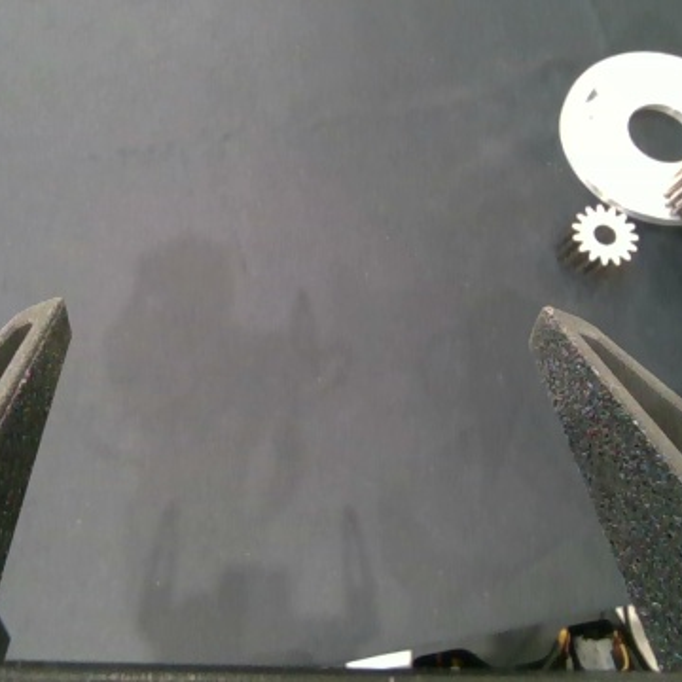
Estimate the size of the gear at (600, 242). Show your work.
Real size ~ 4.3 cm
Edge pixels: (584, 272), (618, 213)
Apparent size = sqrt((618 - 584)**2 + (272 - 213)**2) = 68 px
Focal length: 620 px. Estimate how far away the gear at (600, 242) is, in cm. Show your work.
Distance from the camera = focal length * real size / apparent size = 620 * 4.3 / 68 = 39.2 cm
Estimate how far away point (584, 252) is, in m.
0.40
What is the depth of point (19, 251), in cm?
41.0
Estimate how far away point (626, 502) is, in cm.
9.4
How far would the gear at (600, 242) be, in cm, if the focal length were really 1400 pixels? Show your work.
Distance from the camera = focal length * real size / apparent size = 1400 * 4.3 / 68 = 88.5 cm
